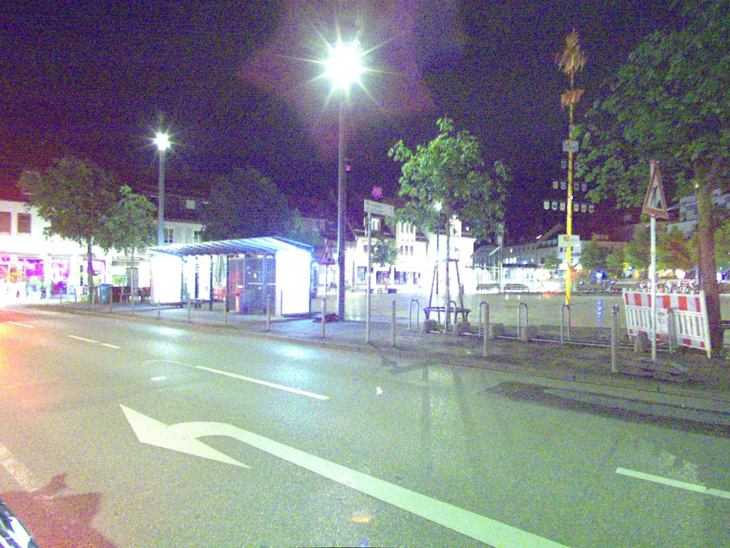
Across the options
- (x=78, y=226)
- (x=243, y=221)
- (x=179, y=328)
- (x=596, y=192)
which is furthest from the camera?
(x=243, y=221)

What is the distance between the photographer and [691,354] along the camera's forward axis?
8.07 m

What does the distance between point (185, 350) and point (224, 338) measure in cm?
197

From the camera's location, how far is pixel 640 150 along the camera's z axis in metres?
8.73

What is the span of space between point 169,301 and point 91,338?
9534 millimetres

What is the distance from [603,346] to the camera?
29.4 feet

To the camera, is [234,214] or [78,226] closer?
[78,226]

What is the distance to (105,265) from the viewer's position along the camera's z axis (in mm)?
36279

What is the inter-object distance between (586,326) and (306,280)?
843 centimetres

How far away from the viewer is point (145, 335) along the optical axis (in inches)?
454

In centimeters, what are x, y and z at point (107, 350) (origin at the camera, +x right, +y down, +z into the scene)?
(-512, 148, 887)

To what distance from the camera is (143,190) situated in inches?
1527

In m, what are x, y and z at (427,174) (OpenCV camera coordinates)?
(1.50, -2.32, 10.99)

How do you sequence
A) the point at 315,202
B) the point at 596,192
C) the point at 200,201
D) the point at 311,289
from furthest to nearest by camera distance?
the point at 315,202, the point at 200,201, the point at 311,289, the point at 596,192

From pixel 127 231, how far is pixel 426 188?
19.1 meters

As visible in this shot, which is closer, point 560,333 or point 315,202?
point 560,333

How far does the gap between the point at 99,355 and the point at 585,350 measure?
353 inches

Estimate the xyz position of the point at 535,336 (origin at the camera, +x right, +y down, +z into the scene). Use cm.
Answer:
(363, 129, 987)

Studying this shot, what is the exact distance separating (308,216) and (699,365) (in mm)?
45169

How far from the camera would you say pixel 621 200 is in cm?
970

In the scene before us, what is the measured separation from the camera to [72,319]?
16.5 metres

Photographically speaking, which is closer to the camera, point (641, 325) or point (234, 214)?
point (641, 325)

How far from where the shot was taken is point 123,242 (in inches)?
896
